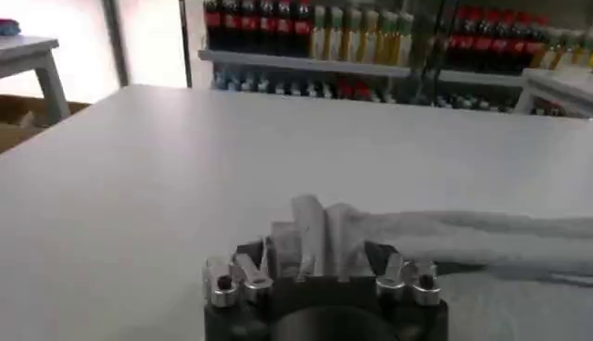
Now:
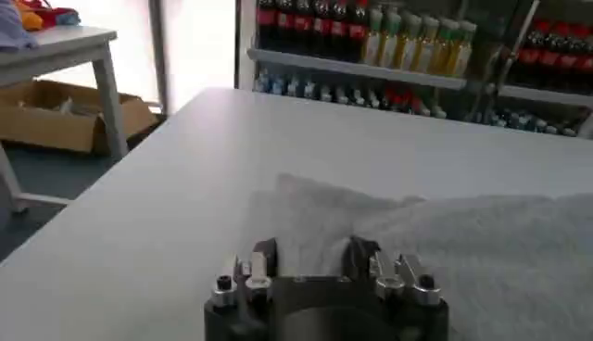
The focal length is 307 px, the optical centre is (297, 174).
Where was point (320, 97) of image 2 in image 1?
[274, 92]
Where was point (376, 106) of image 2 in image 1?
[329, 96]
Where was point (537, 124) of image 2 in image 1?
[480, 105]
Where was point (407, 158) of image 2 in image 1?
[298, 135]
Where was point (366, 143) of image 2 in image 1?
[266, 124]
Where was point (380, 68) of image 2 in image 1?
[328, 61]
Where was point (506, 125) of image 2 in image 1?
[452, 107]
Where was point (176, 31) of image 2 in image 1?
[135, 38]
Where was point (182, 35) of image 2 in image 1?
[142, 42]
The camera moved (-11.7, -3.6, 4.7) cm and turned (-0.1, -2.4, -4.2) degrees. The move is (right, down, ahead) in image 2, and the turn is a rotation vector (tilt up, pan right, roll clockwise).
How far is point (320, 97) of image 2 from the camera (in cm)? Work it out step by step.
In image 1: (274, 92)
Lens distortion: small
Corrected for the turn = (274, 92) rotated by (0.1, 2.4, 4.2) degrees = (293, 91)
Parallax in x = 293 − 320 = -27 px
Pixels from centre = 293 − 297 = -4 px
Depth = (focal length × move right − pixels from centre × move ahead) ÷ parallax = (307 × (-11.7) − (-4) × 4.7) ÷ (-27) = (-3591.9 − (-18.8)) ÷ (-27) = -3573.1 ÷ (-27) = 132.3 cm
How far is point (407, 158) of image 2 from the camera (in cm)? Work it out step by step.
In image 1: (298, 135)
Lens distortion: small
Corrected for the turn = (298, 135) rotated by (0.1, 2.4, 4.2) degrees = (314, 135)
Parallax in x = 314 − 407 = -93 px
Pixels from centre = 314 − 297 = 17 px
Depth = (focal length × move right − pixels from centre × move ahead) ÷ parallax = (307 × (-11.7) − 17 × 4.7) ÷ (-93) = (-3591.9 − 79.9) ÷ (-93) = -3671.8 ÷ (-93) = 39.5 cm
